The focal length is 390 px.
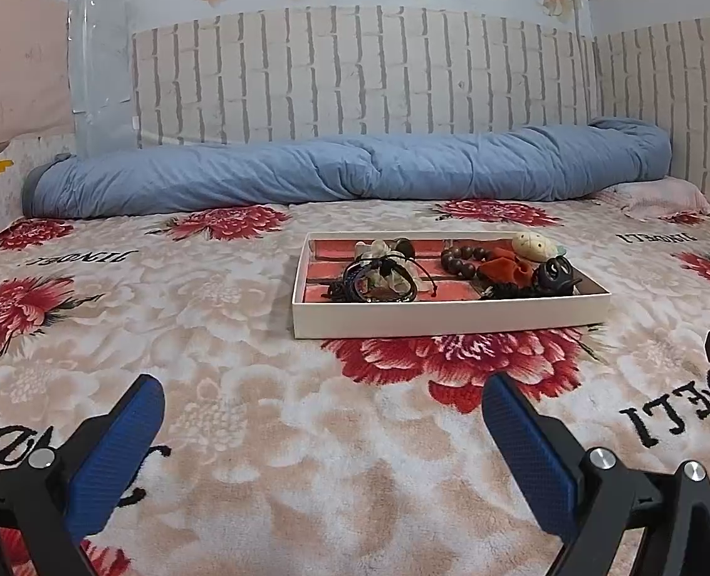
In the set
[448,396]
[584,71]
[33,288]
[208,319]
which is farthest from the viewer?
[584,71]

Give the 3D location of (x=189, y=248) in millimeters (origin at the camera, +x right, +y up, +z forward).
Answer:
(-276, 65, 605)

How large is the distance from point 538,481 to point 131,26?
160.8 centimetres

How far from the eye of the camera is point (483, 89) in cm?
123.8

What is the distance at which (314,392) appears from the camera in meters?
0.279

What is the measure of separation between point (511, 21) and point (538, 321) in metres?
1.367

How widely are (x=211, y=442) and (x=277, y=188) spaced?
0.747 meters

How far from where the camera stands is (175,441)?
0.724ft

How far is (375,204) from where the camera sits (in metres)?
0.876

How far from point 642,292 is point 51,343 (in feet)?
2.315

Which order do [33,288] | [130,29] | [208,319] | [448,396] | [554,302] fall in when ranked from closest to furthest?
[448,396] < [554,302] < [208,319] < [33,288] < [130,29]

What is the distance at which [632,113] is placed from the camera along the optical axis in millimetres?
1079

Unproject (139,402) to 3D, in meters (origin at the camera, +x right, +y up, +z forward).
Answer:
(-0.058, -0.032, 0.091)

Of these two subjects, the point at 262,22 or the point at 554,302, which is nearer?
the point at 554,302

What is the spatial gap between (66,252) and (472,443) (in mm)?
762

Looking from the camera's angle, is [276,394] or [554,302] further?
[554,302]

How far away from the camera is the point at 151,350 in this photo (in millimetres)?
315

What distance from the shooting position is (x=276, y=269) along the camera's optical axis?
505mm

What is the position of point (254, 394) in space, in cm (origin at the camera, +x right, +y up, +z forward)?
(-7.3, -8.0, 27.3)

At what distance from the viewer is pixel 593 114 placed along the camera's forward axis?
1.292m

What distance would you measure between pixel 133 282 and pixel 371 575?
463 mm

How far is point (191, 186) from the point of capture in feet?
2.807

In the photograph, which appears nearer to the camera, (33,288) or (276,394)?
(276,394)
